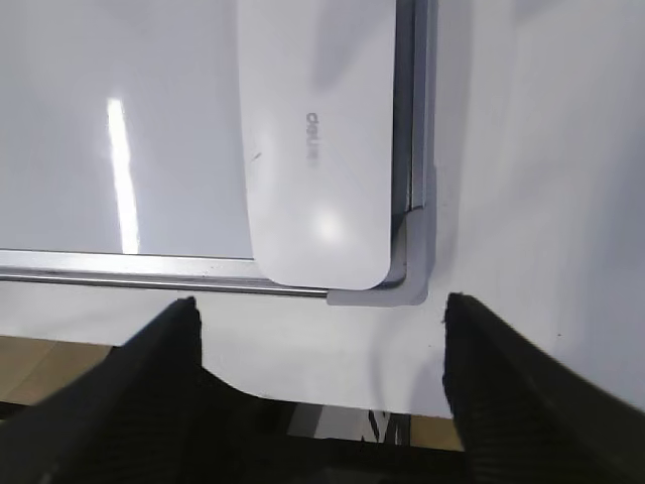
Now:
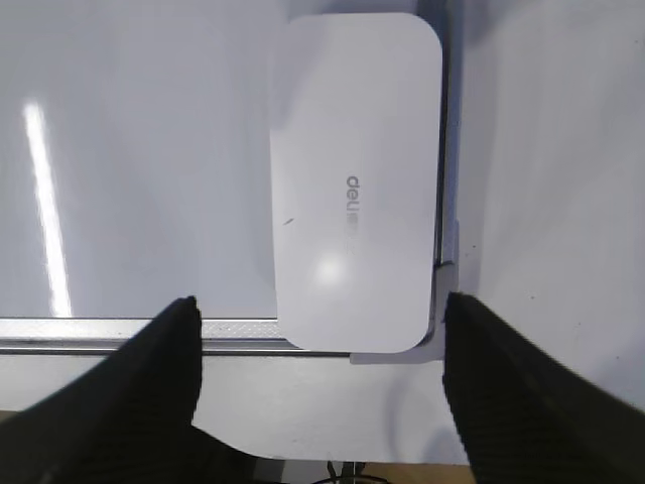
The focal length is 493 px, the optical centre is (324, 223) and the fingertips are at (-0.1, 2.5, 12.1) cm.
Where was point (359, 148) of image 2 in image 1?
[317, 85]
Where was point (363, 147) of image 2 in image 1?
[321, 85]
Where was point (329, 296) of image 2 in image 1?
[296, 233]
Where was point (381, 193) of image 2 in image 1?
[339, 129]
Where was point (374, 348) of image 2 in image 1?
[341, 284]
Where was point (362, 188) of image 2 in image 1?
[321, 123]
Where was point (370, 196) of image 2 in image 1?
[329, 132]
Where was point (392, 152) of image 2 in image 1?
[348, 90]
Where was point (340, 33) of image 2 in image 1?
out of view
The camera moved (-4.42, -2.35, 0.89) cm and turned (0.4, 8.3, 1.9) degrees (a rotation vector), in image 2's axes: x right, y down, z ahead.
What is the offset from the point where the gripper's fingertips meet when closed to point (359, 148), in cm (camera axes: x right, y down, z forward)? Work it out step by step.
Same point in image 1: (317, 85)
Lens distortion: small
Without the rotation = (317, 85) rotated by (-0.4, -8.3, -1.9) degrees = (240, 88)
Shift in x = 240 - 359 = -119 px
Pixels from centre = 240 - 324 = -84 px
Depth = (focal length * move right - pixels from centre * move ahead) / shift = (493 * (-4.42) - (-84) * 0.89) / (-119) = (-2179.06 - (-74.76)) / (-119) = -2104.3 / (-119) = 17.7 cm
Right of the camera = (x - centre x) * depth / focal length = (359 - 324) * 17.7 / 493 = 1.3 cm
Down from the camera = (y - centre y) * depth / focal length = (148 - 223) * 17.7 / 493 = -2.7 cm
Offset = (right, down, depth) - fingertips = (1.3, -2.7, 17.7) - (-0.1, 2.5, 12.1) = (1.4, -5.2, 5.6) cm
Between the fingers? no
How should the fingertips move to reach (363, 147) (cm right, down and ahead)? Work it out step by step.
Same point in image 1: (321, 85)
Lens distortion: small
Without the rotation = (321, 85) rotated by (-0.4, -8.3, -1.9) degrees = (245, 88)
Shift in x = 245 - 363 = -118 px
Pixels from centre = 245 - 324 = -79 px
Depth = (focal length * move right - pixels from centre * move ahead) / shift = (493 * (-4.42) - (-79) * 0.89) / (-118) = (-2179.06 - (-70.31)) / (-118) = -2108.75 / (-118) = 17.9 cm
Right of the camera = (x - centre x) * depth / focal length = (363 - 324) * 17.9 / 493 = 1.4 cm
Down from the camera = (y - centre y) * depth / focal length = (147 - 223) * 17.9 / 493 = -2.8 cm
Offset = (right, down, depth) - fingertips = (1.4, -2.8, 17.9) - (-0.1, 2.5, 12.1) = (1.5, -5.3, 5.8) cm
Between the fingers? no
